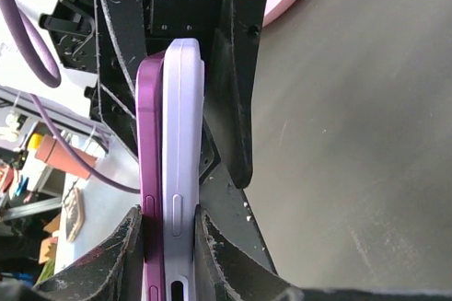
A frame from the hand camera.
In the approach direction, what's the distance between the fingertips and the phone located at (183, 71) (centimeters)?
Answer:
Roughly 1.8cm ahead of the tips.
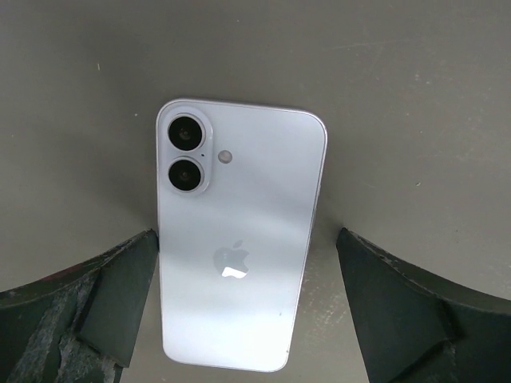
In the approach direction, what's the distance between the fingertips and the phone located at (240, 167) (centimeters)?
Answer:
Roughly 1.7cm ahead of the tips.
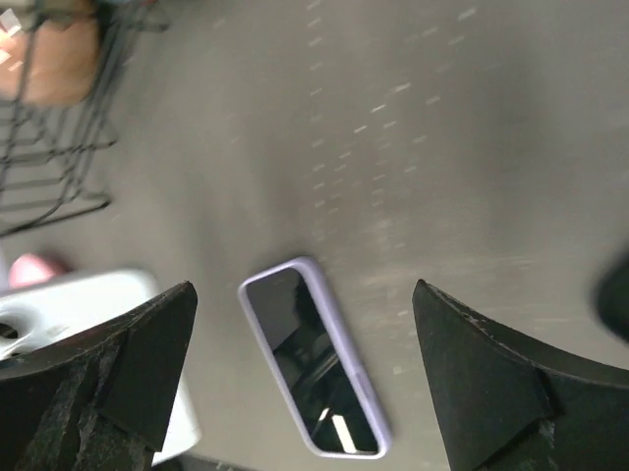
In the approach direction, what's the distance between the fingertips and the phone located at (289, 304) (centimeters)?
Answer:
Roughly 6.2cm ahead of the tips.
